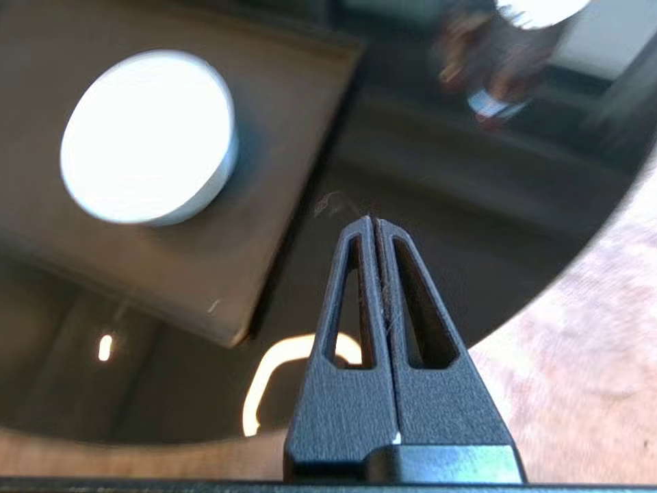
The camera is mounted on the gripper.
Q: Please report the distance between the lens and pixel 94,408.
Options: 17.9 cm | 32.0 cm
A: 32.0 cm
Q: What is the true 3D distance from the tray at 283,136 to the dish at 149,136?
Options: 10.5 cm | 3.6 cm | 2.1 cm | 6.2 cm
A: 10.5 cm
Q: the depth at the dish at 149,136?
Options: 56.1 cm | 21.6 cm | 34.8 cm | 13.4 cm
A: 34.8 cm
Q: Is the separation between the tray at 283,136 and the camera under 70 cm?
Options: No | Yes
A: Yes
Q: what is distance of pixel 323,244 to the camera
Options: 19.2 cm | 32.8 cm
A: 32.8 cm
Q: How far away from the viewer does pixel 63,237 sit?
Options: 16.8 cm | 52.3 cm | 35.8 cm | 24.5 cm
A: 35.8 cm
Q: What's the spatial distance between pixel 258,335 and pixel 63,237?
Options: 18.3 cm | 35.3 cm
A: 18.3 cm
